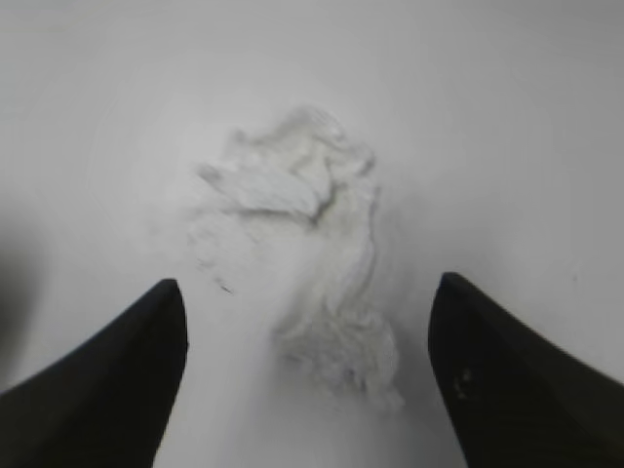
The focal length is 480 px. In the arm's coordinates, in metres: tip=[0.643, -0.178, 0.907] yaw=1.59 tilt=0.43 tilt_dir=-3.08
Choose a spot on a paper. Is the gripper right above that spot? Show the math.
Paper: at (316, 253)
Going straight down, the gripper lands at: (309, 267)
Offset right in the image ≈ 0.004 m
Offset up in the image ≈ 0.007 m
Image right, in the arm's axes = (cos(yaw), sin(yaw)) = (cos(1.59), sin(1.59)) = (-0.019, 1.000)
Image up, in the arm's axes = (-sin(yaw), cos(yaw)) = (-1.000, -0.019)
Move = offset right * image right + offset up * image up = 0.004 * (-0.019, 1.000) + 0.007 * (-1.000, -0.019) = (-0.007, 0.004) m
Target = tip + move = (0.643, -0.178) + (-0.007, 0.004) = (0.636, -0.174) m
Length of the move = sqrt((-0.007)^2 + 0.004^2) = 0.008 m
Lined up (within 0.02 m)? 0.008 < 0.02, so yes
